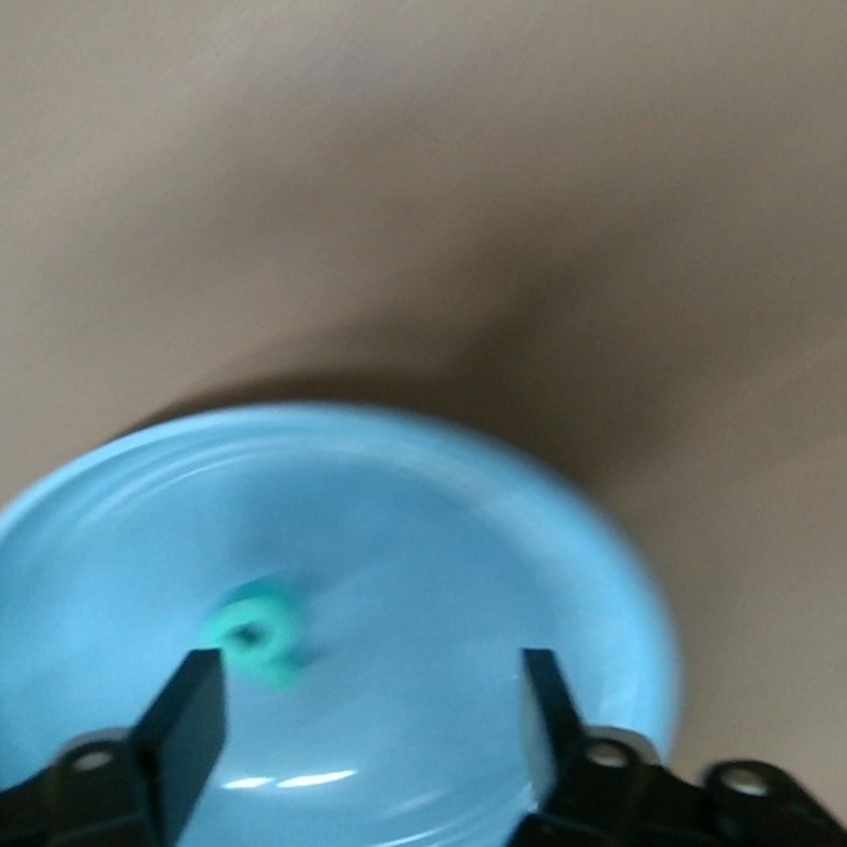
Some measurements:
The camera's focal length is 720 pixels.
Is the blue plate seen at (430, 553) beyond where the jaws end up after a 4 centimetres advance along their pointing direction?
Nope.

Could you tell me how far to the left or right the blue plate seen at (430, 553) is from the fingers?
Roughly 1.4 centimetres right.

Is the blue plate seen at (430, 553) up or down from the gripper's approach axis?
It's up.

